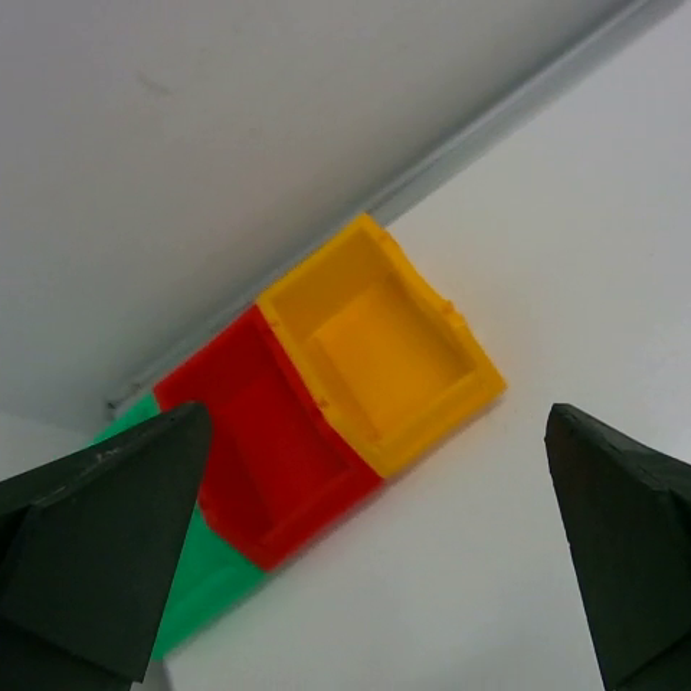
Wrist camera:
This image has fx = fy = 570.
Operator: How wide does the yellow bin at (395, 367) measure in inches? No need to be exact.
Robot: The estimated width of the yellow bin at (395, 367) is 4 inches.
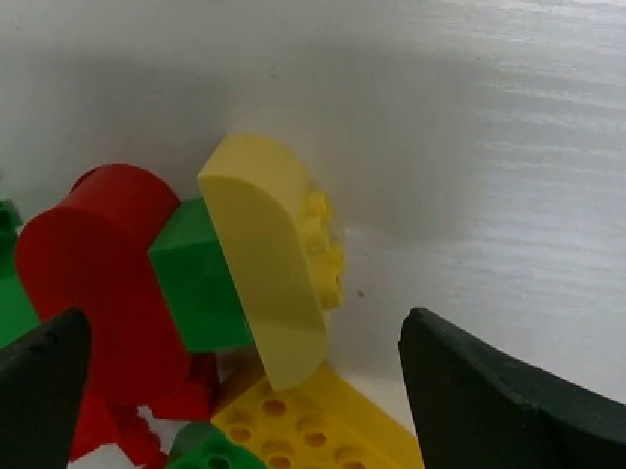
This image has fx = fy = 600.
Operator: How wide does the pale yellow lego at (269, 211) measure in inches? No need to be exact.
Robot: The estimated width of the pale yellow lego at (269, 211) is 1 inch.
